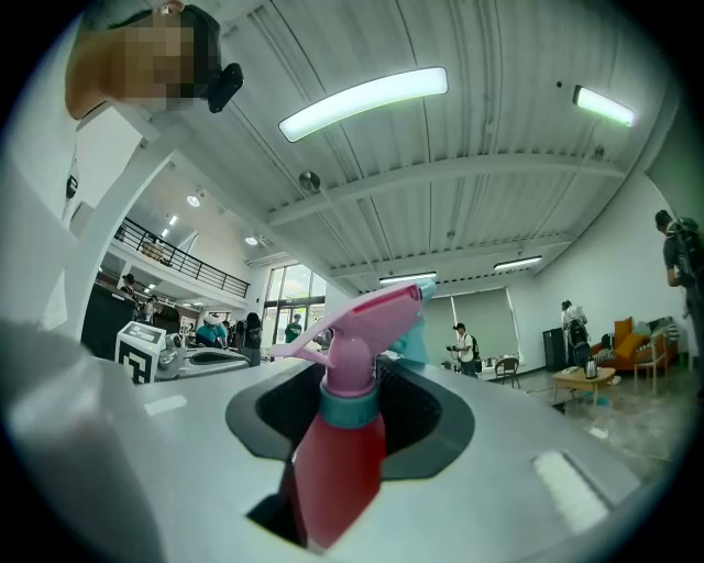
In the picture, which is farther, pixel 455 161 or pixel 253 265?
pixel 253 265

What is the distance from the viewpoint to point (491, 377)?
3.180 m

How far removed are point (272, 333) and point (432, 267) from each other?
22.811ft

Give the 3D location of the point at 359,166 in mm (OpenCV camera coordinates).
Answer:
(76, -1194, 1605)

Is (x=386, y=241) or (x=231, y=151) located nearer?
(x=231, y=151)

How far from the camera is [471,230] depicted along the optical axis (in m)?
2.429

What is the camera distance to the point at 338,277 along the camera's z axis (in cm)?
377.9

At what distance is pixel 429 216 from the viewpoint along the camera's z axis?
87.80 inches

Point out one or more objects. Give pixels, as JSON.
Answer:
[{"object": "bottle", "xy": [339, 463]}]

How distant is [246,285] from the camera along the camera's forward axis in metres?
8.110

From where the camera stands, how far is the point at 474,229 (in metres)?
2.402

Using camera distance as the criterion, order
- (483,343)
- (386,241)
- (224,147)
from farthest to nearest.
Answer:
(483,343), (386,241), (224,147)

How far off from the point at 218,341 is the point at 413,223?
4.930 m

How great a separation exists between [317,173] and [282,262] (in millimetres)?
7136

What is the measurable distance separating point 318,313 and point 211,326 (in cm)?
376.9

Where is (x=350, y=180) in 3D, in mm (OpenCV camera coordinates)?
(-20, -1118, 1776)

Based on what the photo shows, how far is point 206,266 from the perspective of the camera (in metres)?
6.133

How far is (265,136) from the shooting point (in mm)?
1236
